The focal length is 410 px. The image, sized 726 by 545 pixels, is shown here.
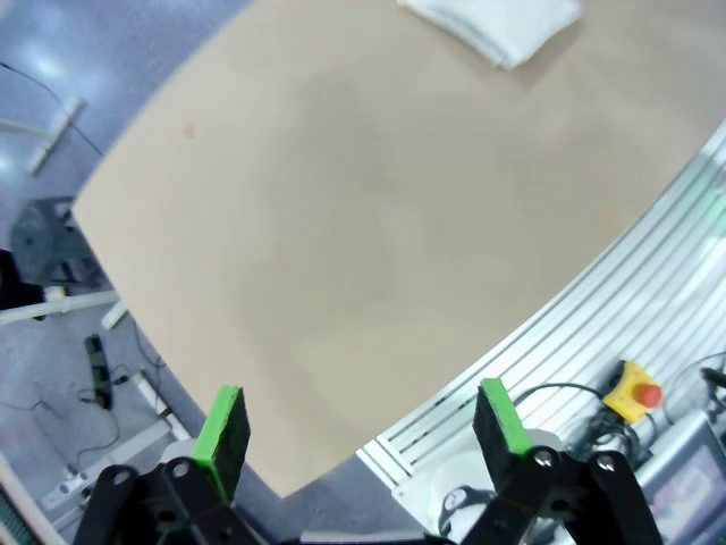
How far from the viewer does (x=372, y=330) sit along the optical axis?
516 millimetres

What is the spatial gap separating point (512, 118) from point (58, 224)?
151.2 cm

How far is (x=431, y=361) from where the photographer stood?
508 mm

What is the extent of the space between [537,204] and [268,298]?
0.36 m

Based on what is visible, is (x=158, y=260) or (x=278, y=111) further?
(x=158, y=260)

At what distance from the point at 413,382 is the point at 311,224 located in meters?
0.24

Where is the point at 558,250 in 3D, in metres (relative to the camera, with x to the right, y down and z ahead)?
(0.245, -0.037, 0.474)

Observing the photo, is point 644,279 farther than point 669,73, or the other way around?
point 644,279

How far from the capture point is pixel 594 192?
1.514 feet

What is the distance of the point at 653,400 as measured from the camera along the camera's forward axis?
1.627 feet

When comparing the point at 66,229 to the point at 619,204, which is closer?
the point at 619,204

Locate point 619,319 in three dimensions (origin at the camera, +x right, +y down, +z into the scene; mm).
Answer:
(432, 66, 596)

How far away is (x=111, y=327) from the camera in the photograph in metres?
1.58

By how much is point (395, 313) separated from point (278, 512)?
1.50m

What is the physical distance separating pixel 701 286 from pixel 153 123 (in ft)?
3.17

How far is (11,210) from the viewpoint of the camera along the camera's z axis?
168.7cm

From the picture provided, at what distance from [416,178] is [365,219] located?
8.1 centimetres

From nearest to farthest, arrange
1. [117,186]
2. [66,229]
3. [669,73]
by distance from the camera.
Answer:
[669,73] < [117,186] < [66,229]

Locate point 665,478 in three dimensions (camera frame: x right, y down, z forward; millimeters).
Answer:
(544, 355, 532)

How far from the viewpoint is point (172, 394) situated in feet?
5.20

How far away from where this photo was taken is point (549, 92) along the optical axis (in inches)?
18.13

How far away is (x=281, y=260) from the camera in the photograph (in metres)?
0.53

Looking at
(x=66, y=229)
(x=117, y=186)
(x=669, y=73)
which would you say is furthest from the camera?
(x=66, y=229)
